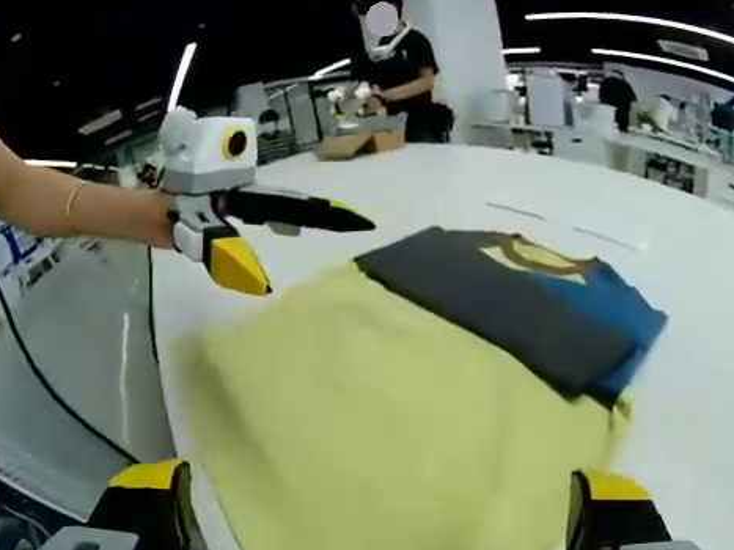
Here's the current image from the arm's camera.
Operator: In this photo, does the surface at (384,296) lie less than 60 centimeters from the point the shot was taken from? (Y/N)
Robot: Y
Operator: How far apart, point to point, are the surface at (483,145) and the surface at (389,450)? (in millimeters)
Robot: 3097
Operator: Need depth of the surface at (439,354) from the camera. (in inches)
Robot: 10.2
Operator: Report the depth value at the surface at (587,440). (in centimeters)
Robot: 16.1
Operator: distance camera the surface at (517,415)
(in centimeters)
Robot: 19.2
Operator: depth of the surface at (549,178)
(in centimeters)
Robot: 71.5
